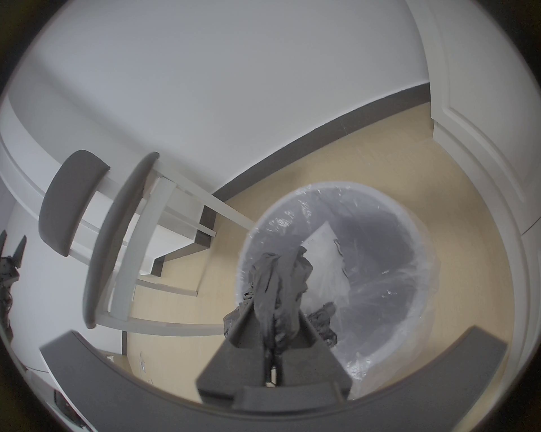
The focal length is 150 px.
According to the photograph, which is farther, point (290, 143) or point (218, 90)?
point (290, 143)

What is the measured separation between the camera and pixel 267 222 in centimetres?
22.4

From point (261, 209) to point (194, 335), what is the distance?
508 mm

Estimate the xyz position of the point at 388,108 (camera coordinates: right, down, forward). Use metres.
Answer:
(0.463, -0.427, 0.390)

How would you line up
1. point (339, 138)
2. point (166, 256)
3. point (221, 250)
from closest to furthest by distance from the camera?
1. point (339, 138)
2. point (221, 250)
3. point (166, 256)

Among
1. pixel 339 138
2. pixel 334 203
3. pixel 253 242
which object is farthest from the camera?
pixel 339 138

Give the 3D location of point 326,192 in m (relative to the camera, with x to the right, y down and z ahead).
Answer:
(0.073, -0.033, 0.186)

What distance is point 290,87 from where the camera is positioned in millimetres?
382

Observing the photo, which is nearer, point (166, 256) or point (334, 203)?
point (334, 203)

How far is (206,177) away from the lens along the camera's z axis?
70.9cm

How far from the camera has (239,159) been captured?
63.2cm

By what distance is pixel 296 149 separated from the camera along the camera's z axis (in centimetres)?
58.8

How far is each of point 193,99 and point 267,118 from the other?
28.2 cm

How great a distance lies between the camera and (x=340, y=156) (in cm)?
49.7

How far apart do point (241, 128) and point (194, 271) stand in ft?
2.504

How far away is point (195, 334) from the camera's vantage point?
0.894 feet

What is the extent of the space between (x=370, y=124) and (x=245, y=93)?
1.637ft

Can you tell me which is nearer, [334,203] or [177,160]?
[334,203]

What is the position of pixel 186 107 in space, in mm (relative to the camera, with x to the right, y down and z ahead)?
(-316, -407, 411)

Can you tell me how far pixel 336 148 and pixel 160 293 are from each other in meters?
1.540

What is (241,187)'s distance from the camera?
2.536 ft

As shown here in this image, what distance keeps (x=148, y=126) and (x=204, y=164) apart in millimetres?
313

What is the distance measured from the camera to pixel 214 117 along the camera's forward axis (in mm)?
461
